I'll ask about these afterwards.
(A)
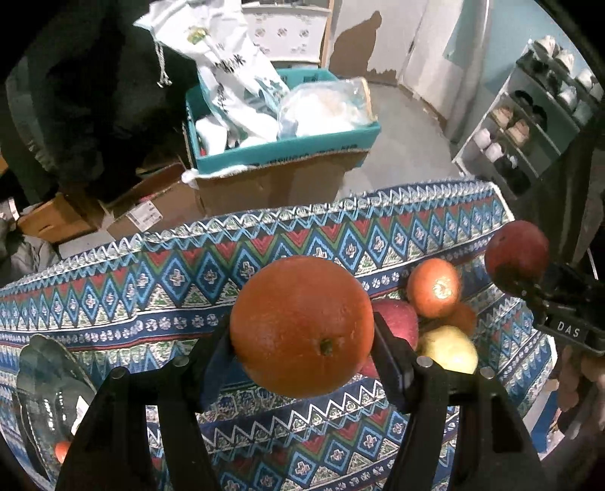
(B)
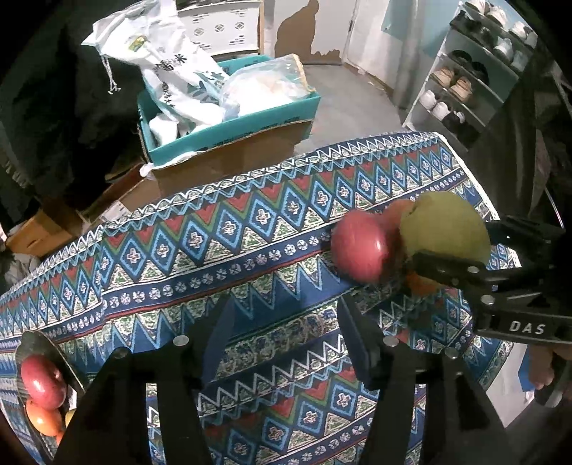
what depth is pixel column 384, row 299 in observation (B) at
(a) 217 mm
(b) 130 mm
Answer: a
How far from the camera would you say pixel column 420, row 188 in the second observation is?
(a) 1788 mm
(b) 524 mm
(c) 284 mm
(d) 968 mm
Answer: c
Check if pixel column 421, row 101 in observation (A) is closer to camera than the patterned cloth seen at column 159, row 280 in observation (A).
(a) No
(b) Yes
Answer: a
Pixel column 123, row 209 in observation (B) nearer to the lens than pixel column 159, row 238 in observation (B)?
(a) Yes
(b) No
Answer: b
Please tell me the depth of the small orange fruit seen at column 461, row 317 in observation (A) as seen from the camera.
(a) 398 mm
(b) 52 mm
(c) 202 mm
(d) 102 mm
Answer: c
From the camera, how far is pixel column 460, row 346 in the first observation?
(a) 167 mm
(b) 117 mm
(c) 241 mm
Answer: a
